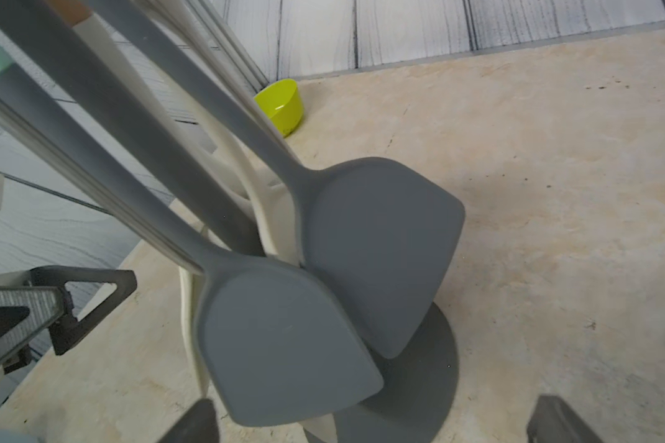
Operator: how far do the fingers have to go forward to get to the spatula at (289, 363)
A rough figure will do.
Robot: 0.09 m
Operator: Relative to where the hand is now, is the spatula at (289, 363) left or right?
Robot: Left
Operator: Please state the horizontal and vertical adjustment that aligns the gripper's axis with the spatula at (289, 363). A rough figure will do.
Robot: 0.05 m left and 0.09 m down
